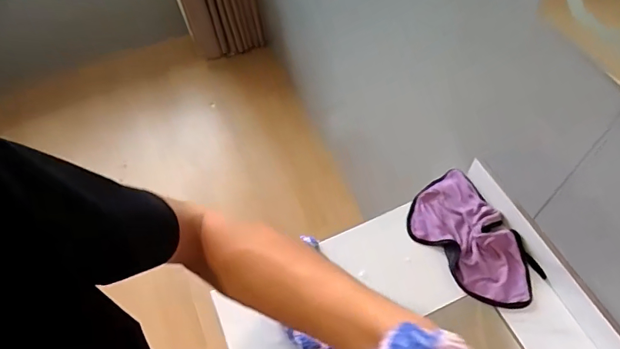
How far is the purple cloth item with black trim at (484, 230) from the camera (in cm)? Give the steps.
Opposite edges: (422, 189), (529, 304)
True size ≈ 26.0 cm
Size in pixels = √((529 - 422)² + (304 - 189)²) = 157 px
Focal length ≈ 440 px
Distance = focal length × true size / size in pixels = 440 × 26.0 / 157 = 72.9 cm
